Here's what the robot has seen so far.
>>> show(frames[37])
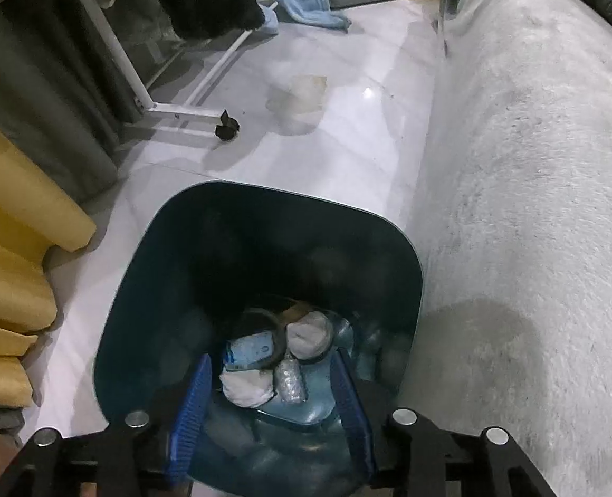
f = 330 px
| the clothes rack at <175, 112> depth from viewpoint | 603 mm |
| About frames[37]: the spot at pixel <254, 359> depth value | 431 mm |
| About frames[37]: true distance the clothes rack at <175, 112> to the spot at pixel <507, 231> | 659 mm |
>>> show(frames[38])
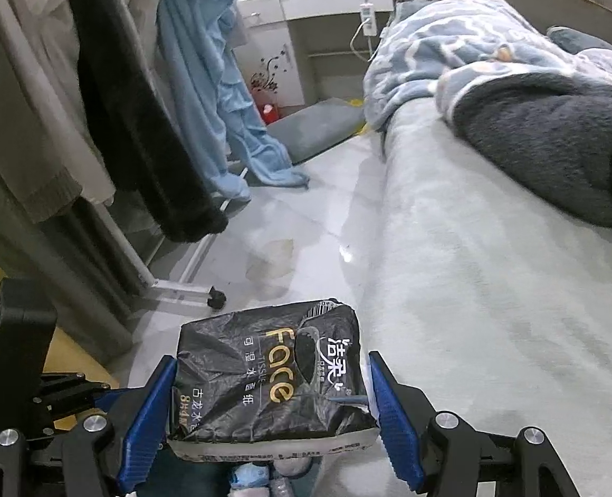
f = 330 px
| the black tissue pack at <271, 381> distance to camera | 100 mm |
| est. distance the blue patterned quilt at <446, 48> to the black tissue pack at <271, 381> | 642 mm |
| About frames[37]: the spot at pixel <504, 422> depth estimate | 81 mm |
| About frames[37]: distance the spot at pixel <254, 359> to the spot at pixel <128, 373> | 217 mm |
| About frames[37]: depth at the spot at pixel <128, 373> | 236 mm |
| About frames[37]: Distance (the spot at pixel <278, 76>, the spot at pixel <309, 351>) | 642 mm |
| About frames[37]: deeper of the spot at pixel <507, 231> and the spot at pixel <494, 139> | The spot at pixel <494, 139> |
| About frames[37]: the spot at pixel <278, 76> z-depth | 721 mm |
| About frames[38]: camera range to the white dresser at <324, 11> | 1122 mm |
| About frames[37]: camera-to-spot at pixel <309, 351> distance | 436 mm |
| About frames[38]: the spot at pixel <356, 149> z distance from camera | 1257 mm |
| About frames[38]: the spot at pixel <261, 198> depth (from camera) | 1116 mm |
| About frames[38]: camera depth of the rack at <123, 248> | 705 mm |
